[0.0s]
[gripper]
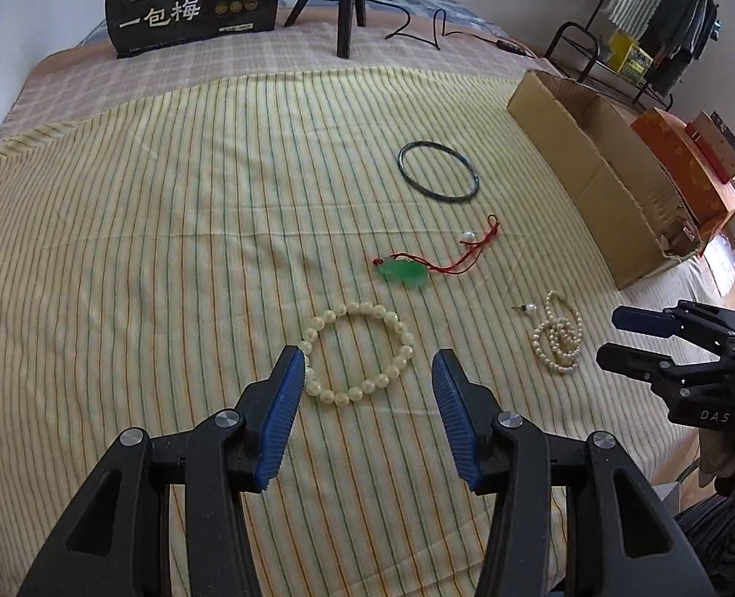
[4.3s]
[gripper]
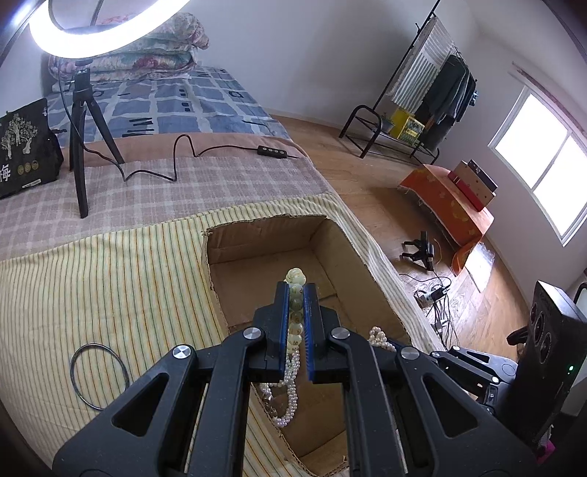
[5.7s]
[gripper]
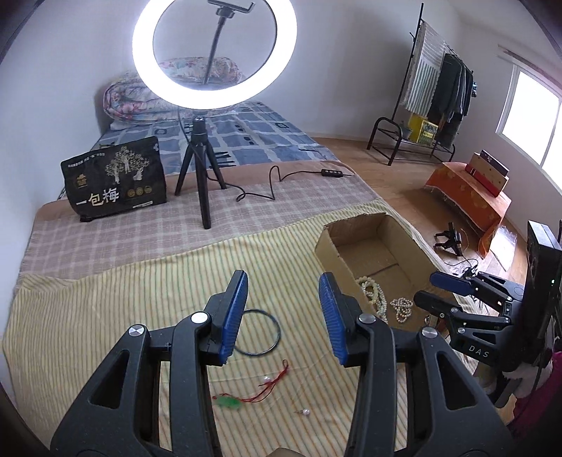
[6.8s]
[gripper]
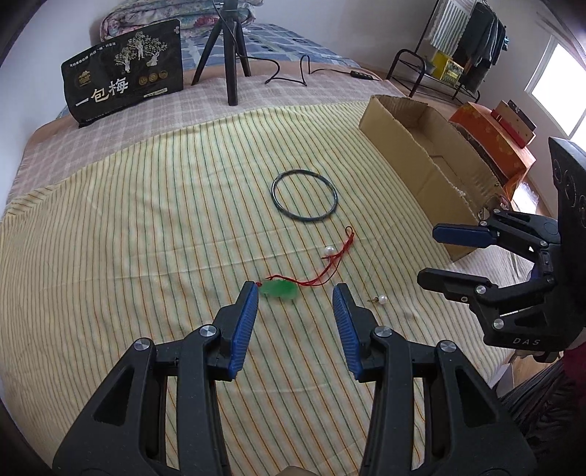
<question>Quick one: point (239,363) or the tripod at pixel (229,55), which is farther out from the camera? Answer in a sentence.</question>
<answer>As for the tripod at pixel (229,55) and point (239,363), the farther away is the tripod at pixel (229,55).</answer>
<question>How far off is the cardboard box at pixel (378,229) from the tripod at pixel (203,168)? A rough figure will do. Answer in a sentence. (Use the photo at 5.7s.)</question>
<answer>The distance from the tripod at pixel (203,168) to the cardboard box at pixel (378,229) is 364 mm.</answer>
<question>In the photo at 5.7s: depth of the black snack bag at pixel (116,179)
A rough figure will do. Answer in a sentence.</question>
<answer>In camera coordinates, the black snack bag at pixel (116,179) has a depth of 335 mm.</answer>
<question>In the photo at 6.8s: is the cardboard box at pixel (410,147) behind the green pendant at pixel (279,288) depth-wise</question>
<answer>yes</answer>
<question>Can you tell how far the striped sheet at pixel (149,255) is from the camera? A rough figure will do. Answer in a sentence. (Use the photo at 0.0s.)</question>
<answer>The depth of the striped sheet at pixel (149,255) is 168 mm.</answer>
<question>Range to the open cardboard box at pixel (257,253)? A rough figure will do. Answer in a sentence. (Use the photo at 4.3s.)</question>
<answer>Looking through the camera, the open cardboard box at pixel (257,253) is about 276 mm away.</answer>
